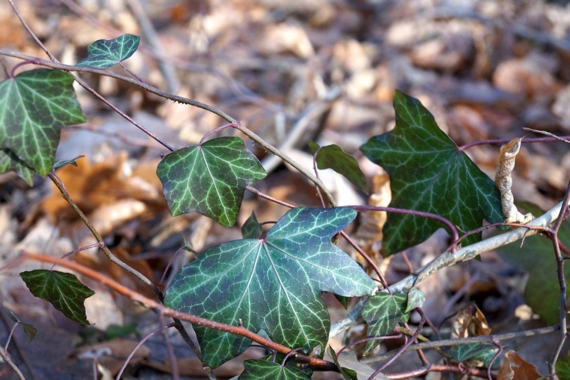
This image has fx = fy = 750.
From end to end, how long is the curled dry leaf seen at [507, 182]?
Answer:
Maybe 2.9cm.
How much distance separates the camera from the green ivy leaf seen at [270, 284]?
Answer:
Somewhere near 26.2cm.
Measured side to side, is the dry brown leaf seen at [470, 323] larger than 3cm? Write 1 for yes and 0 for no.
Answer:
0
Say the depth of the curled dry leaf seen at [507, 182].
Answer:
28.2cm or so.
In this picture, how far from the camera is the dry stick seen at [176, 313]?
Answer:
I'd say 23.6cm.
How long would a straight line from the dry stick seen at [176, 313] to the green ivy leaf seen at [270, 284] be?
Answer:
Best guess: 3.9cm.
